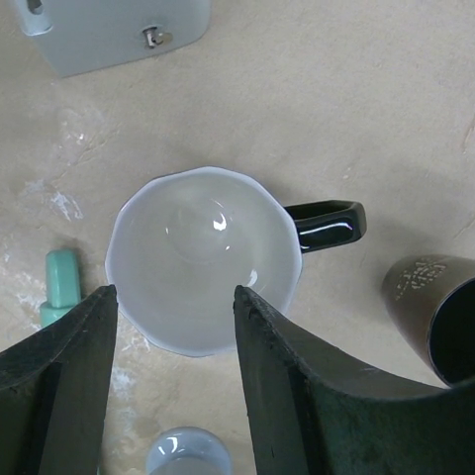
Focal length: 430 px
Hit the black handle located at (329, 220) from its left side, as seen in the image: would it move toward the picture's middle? No
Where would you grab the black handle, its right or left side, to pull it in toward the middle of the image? Left
